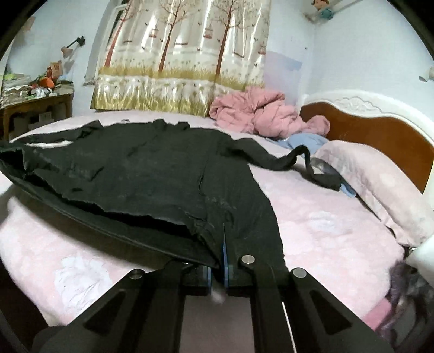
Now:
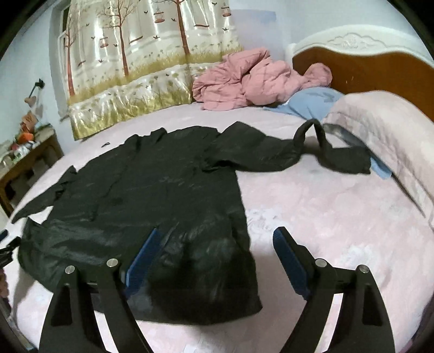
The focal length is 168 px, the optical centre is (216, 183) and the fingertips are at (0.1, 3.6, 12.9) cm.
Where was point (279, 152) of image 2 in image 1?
[277, 160]
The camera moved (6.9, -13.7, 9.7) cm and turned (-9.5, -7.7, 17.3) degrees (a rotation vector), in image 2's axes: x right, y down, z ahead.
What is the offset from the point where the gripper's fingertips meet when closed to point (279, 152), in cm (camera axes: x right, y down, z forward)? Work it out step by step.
Match in image 1: (277, 160)
Lens distortion: small
Corrected for the turn = (277, 160) rotated by (9.5, 7.7, -17.3) degrees = (292, 106)
Shift in y = 106 - 152 = -46 px
Pixels from centre = 106 - 183 = -77 px
Depth = (focal length * move down - pixels from centre * move ahead) / shift = (168 * (-13.7) - (-77) * 9.7) / (-46) = (-2301.6 - (-746.9)) / (-46) = -1554.7 / (-46) = 33.8 cm
Right of the camera ≈ 13.4 cm
Down from the camera ≈ -6.5 cm
Offset = (right, down, depth) - fingertips = (13.4, -6.5, 33.8) - (0.1, 3.6, 12.9) = (13.3, -10.1, 20.9) cm
Between the fingers? no
